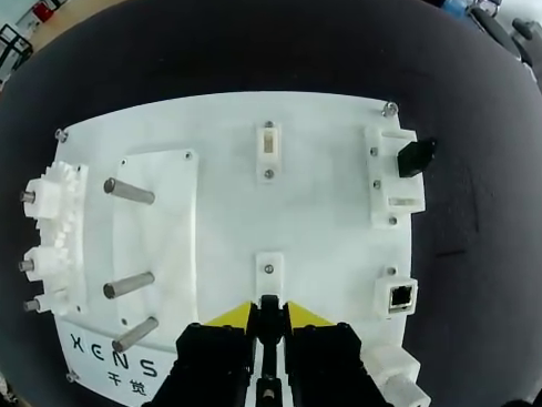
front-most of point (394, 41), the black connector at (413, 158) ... The black connector at (413, 158)
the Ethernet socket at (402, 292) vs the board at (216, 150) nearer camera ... The Ethernet socket
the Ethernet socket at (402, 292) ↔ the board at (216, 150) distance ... 5.6 inches
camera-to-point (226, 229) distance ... 5.4 inches
